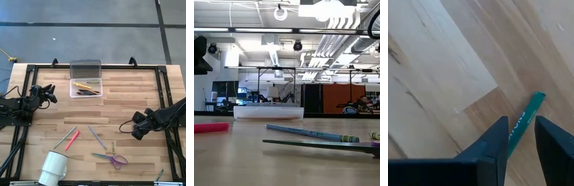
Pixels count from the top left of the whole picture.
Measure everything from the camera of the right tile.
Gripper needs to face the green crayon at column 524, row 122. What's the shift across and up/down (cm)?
Approximately 0.4 centimetres to the right and 0.9 centimetres down.
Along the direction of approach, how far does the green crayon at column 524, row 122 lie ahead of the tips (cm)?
1.5 centimetres.
